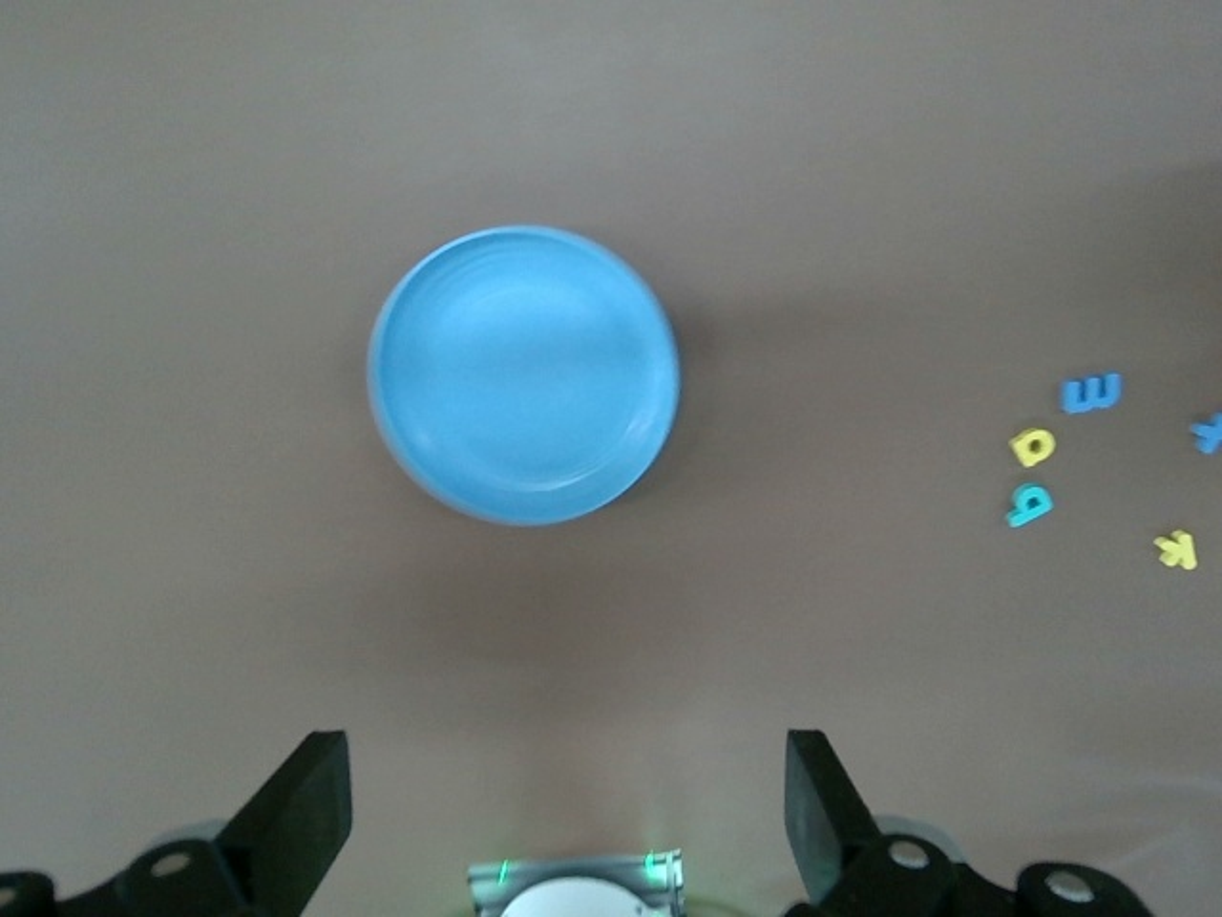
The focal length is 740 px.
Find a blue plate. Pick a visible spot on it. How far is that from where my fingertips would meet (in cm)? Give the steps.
Where the fingertips would meet: at (570, 746), depth ≈ 16.4 cm
Blue plate: at (524, 362), depth ≈ 49.4 cm
Ahead = object depth − fingertip depth = 49.4 − 16.4 = 33.0 cm
Right of the fingertips ≈ -5.1 cm
Down from the fingertips ≈ -13.2 cm
Total distance = √(ahead² + right² + down²) = √(33.0² + (-5.1)² + (-13.2)²) = 35.9 cm
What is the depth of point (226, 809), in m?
0.627
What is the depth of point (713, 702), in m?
0.601
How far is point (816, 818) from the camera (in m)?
0.125
